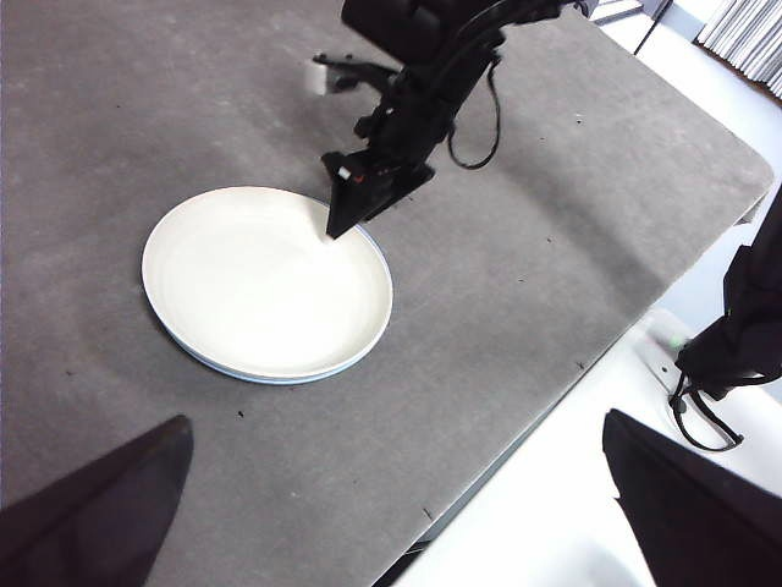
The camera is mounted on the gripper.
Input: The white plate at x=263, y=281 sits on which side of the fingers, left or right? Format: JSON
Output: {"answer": "left"}
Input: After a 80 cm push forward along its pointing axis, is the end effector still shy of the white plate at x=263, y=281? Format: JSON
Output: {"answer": false}
